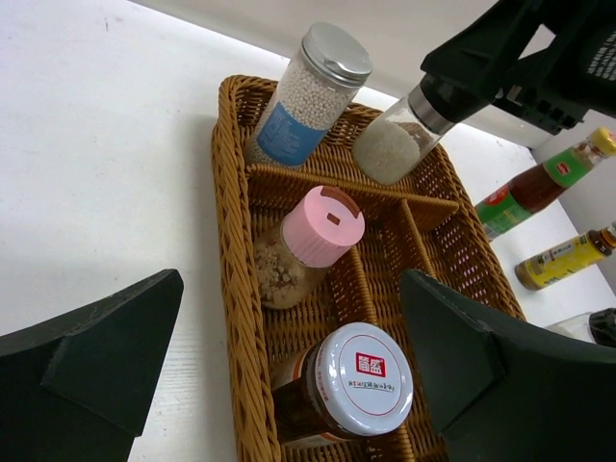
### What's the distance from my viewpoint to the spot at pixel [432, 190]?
Close to 473 mm.

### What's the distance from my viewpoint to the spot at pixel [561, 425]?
Close to 59 mm.

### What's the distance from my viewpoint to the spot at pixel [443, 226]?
Close to 454 mm.

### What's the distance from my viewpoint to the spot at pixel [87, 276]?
Close to 270 mm.

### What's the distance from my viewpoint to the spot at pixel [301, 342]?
Close to 312 mm.

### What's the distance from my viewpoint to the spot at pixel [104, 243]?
Close to 287 mm.

